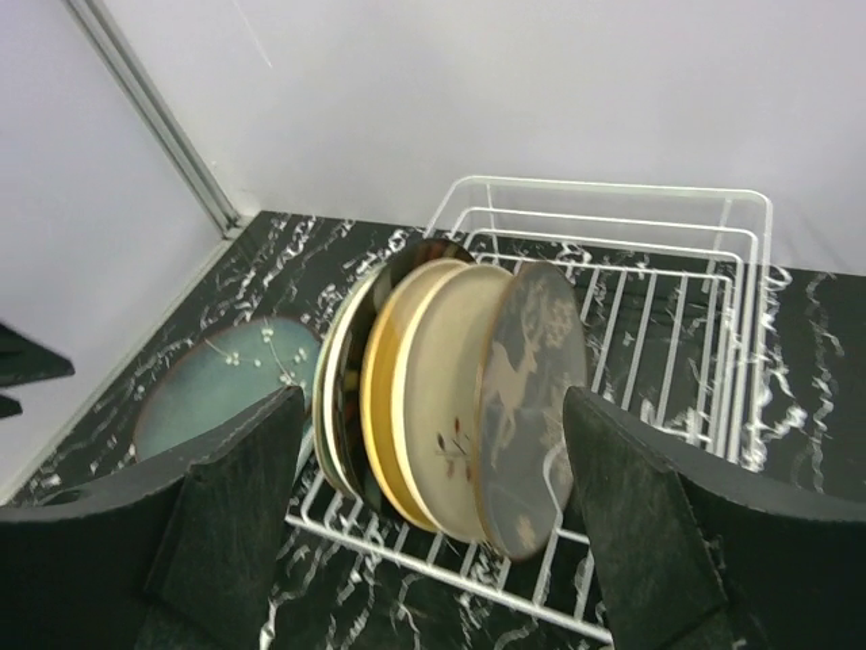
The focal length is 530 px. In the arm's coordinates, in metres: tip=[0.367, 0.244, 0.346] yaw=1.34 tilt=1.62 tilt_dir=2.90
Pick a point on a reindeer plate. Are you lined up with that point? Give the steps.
Reindeer plate: pixel (536, 344)
Going straight down, the gripper lands: below the image
Offset right in the image ≈ 0.034 m
Offset up in the image ≈ 0.179 m
Image right, in the arm's axes = (cos(yaw), sin(yaw)) = (cos(1.34), sin(1.34)) = (0.229, 0.973)
Image up, in the arm's axes = (-sin(yaw), cos(yaw)) = (-0.973, 0.229)
Move = offset right * image right + offset up * image up = 0.034 * (0.229, 0.973) + 0.179 * (-0.973, 0.229) = (-0.166, 0.074) m
Goal = tip + move = (0.367, 0.244) + (-0.166, 0.074) = (0.201, 0.318) m
Distance to move = sqrt((-0.166)^2 + 0.074^2) = 0.182 m
Lined up (within 0.02 m)? 0.182 >= 0.02, so no
